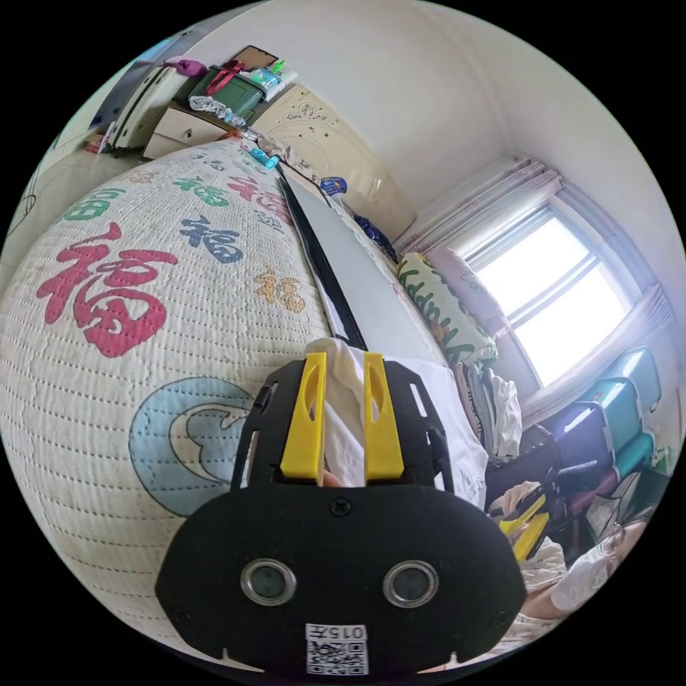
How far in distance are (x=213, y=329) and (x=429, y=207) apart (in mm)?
5348

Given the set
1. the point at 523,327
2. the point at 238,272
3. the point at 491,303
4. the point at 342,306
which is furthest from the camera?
the point at 523,327

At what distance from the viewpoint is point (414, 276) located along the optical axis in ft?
8.528

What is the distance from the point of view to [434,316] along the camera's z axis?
2333 millimetres

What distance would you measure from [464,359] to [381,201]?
11.761ft

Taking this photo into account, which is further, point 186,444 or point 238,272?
point 238,272

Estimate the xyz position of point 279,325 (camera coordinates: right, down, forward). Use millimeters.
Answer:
(-125, -47, 370)

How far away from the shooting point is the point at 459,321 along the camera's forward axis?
7.034 feet

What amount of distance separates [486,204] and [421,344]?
416.8cm

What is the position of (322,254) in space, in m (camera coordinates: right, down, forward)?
(-0.087, -0.375, 0.738)

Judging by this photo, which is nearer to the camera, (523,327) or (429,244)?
(523,327)

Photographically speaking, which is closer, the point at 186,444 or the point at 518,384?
the point at 186,444

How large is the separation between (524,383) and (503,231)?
3.076 m

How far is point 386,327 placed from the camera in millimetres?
804

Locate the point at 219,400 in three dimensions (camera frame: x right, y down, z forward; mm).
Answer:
(-160, 64, 223)

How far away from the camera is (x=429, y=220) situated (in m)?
3.645

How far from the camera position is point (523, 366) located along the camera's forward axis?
246.5cm

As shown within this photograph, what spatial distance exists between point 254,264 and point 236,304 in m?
0.153

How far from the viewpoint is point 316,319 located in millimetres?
483

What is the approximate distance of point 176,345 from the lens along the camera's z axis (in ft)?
0.678

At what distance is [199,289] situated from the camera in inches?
10.79

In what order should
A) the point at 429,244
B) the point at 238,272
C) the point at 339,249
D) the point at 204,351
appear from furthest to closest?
the point at 429,244
the point at 339,249
the point at 238,272
the point at 204,351

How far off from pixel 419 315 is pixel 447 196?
3.714 m
